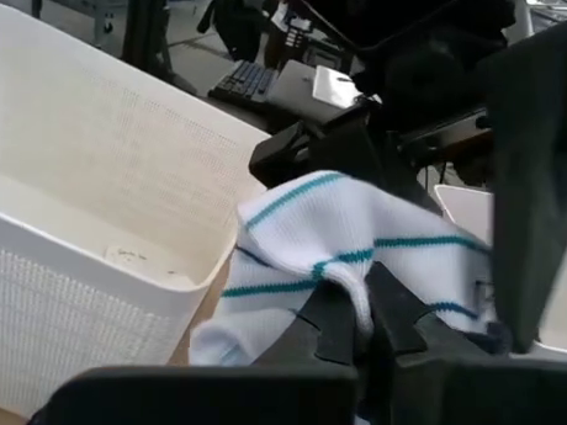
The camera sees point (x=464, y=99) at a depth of 0.148 metres.
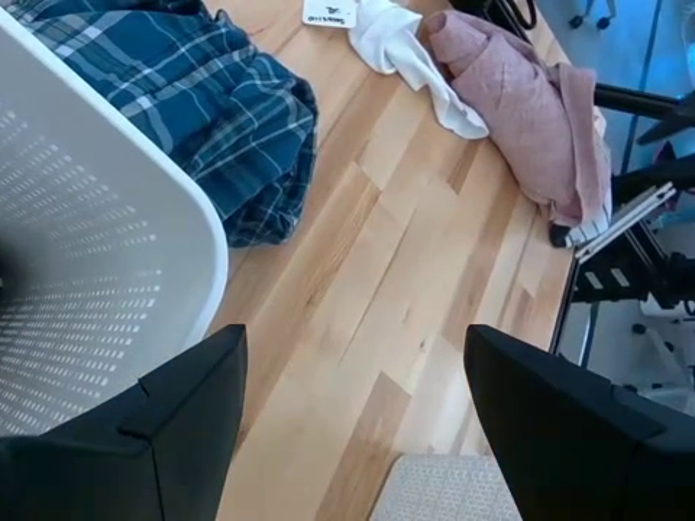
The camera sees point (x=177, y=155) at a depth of 0.202 metres.
